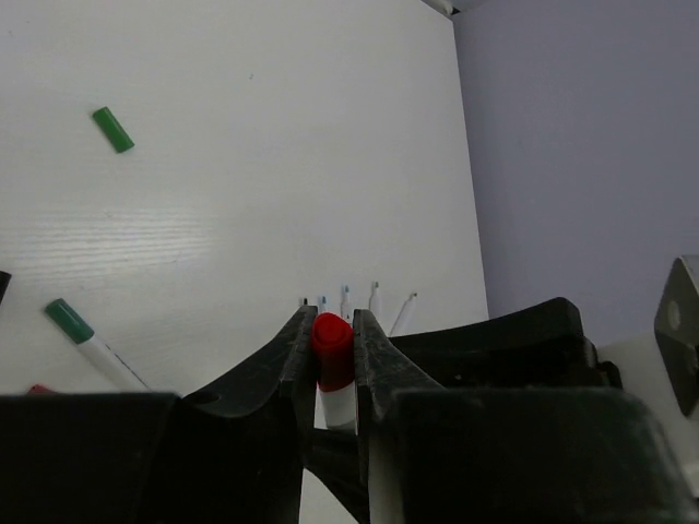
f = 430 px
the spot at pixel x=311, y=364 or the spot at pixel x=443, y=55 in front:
spot at pixel x=311, y=364
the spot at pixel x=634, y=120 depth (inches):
24.4
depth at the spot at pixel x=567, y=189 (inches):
27.1
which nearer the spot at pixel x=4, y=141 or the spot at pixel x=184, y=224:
spot at pixel x=4, y=141
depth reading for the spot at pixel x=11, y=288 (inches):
9.9
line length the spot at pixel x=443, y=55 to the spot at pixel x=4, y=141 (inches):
24.9
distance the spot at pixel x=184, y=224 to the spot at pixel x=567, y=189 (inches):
23.7
